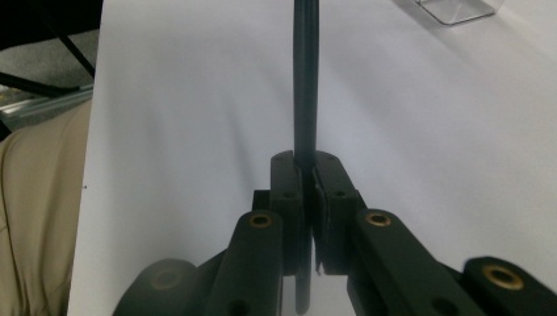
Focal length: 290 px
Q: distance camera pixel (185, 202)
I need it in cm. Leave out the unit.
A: 17.8
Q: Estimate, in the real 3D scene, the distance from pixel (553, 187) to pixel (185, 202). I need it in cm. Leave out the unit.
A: 21.9
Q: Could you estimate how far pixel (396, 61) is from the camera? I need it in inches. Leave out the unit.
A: 9.3
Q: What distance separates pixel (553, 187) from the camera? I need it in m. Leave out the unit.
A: 0.166
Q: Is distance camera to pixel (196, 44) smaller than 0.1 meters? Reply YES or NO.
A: NO
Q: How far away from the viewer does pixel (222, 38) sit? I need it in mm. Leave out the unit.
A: 271
